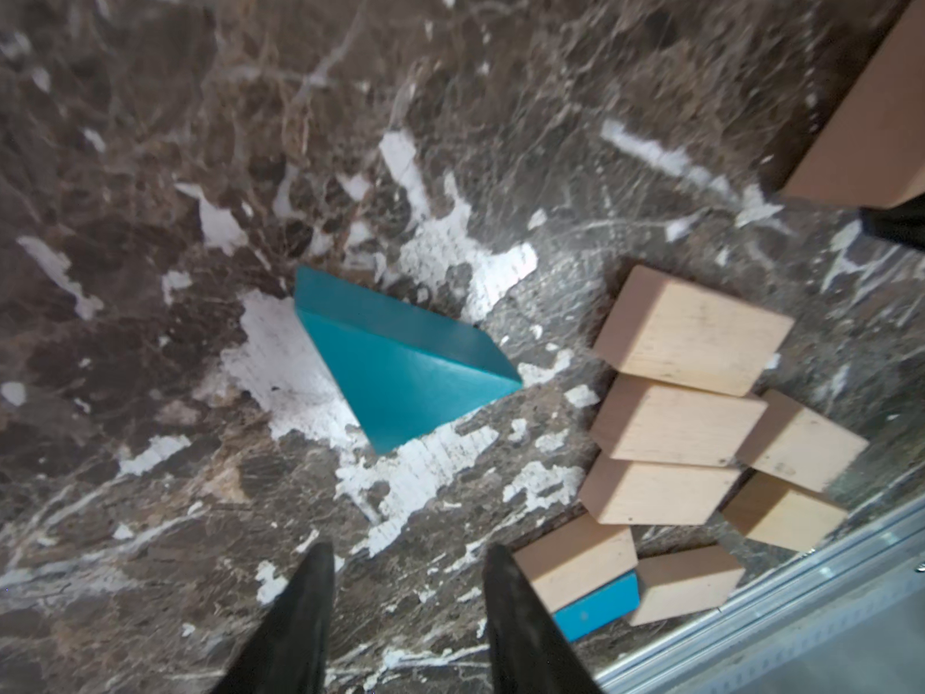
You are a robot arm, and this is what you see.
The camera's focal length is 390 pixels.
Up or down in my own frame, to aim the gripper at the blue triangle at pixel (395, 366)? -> Up.
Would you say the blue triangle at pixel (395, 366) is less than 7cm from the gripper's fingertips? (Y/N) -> Y.
